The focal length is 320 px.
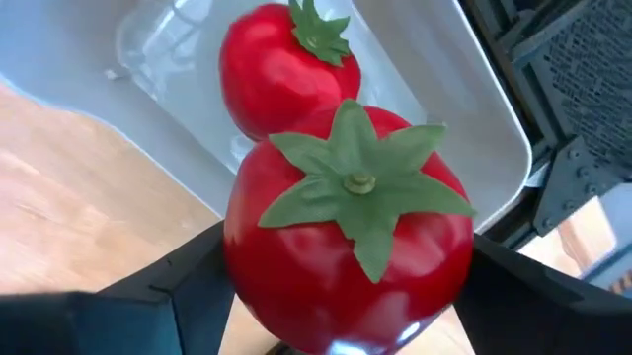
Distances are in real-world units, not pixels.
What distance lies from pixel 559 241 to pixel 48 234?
40.8cm

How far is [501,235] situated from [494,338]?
210 mm

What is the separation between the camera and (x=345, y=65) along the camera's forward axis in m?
0.148

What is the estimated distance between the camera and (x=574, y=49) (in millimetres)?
205

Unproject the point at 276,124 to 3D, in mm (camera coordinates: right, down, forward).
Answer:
(-19, -25, 147)

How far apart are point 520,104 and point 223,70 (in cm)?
20.0

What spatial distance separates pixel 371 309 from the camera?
0.216 ft

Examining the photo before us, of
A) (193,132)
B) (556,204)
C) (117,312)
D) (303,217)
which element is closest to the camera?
(117,312)

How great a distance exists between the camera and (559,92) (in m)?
0.217

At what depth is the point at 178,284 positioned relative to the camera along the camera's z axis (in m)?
0.062

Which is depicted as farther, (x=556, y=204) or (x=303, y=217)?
(x=556, y=204)

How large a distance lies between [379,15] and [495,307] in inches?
6.39

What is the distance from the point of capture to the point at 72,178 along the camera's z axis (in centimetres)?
19.0

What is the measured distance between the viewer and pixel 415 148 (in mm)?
76

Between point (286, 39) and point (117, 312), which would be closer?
point (117, 312)

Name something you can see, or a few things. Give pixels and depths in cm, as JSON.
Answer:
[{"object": "pale grey tray", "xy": [415, 108], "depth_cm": 21.5}, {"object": "glossy round red tomato", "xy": [348, 237], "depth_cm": 6.6}]

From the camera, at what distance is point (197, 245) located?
8.2 centimetres

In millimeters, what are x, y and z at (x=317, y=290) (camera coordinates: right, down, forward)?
(0, 23, 66)
